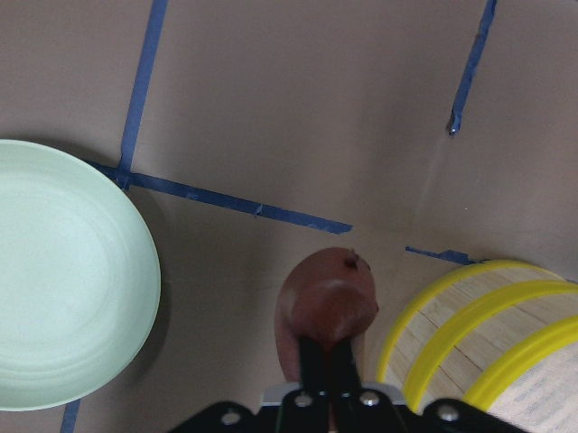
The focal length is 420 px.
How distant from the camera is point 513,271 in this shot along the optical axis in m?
0.351

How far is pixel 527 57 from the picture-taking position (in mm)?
348

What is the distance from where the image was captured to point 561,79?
357mm

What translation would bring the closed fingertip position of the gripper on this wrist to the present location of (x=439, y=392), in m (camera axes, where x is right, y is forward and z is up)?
(0.089, 0.126, -0.062)

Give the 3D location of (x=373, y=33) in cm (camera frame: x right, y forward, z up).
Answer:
(6.4, 32.5, 14.4)

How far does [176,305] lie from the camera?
13.47 inches

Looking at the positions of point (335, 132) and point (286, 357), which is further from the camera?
point (335, 132)

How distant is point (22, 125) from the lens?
0.300 metres

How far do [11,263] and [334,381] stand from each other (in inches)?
11.38

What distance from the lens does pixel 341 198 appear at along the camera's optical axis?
0.346m

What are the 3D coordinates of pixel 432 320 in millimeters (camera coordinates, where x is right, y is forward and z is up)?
(113, 336, -82)

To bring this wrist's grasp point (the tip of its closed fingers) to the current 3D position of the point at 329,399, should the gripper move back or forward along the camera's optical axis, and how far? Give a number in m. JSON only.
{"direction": "back", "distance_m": 0.036}

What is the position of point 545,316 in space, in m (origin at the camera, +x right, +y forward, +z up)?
(0.167, 0.274, -0.064)

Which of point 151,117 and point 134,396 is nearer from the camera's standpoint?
point 151,117

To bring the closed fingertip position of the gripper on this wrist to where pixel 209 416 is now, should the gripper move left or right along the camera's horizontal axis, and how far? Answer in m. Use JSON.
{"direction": "left", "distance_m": 0.034}

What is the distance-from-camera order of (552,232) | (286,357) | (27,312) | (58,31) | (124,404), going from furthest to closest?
1. (552,232)
2. (124,404)
3. (27,312)
4. (58,31)
5. (286,357)

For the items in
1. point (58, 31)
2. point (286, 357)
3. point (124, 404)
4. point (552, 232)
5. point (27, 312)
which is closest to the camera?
point (286, 357)

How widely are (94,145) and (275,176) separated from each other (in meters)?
0.137

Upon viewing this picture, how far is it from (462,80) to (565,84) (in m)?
0.096

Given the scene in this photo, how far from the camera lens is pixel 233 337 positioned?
354mm

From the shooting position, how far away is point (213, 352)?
0.354 meters

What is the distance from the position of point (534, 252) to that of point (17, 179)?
433 mm

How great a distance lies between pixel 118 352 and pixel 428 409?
0.282m

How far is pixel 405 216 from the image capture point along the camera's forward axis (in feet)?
1.174

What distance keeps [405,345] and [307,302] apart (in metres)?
0.220

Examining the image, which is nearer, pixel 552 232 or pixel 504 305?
pixel 504 305

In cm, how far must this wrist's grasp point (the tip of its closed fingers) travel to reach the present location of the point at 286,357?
1.5
